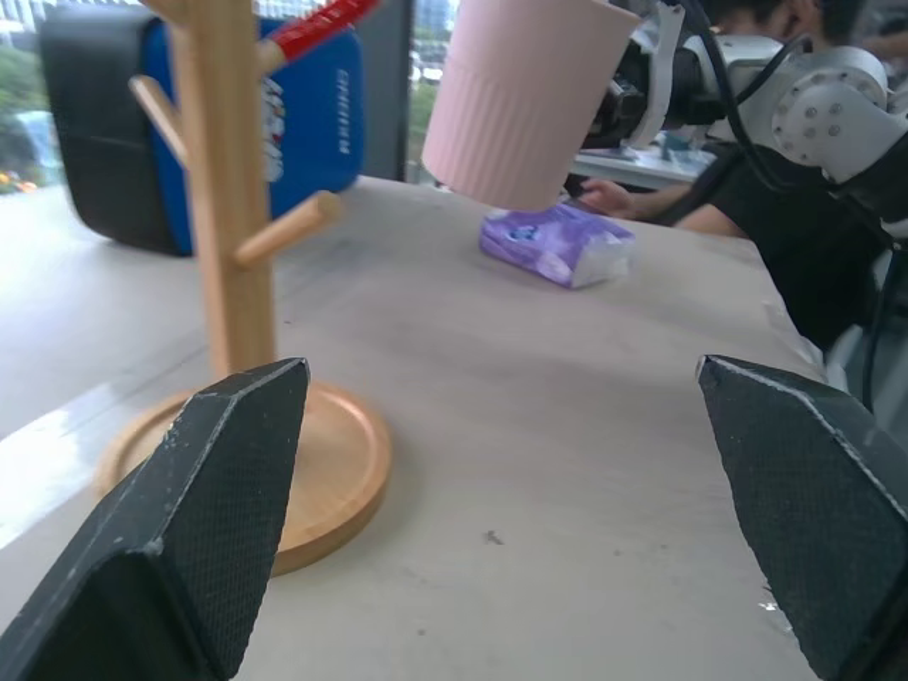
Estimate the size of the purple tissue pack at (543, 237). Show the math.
Physical size ≈ 14.4 cm
Edge pixels: (485, 217), (625, 266)
Size in pixels = √((625 − 485)² + (266 − 217)²) = 148 px
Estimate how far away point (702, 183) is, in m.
0.946
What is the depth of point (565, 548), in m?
0.233
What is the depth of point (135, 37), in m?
0.381
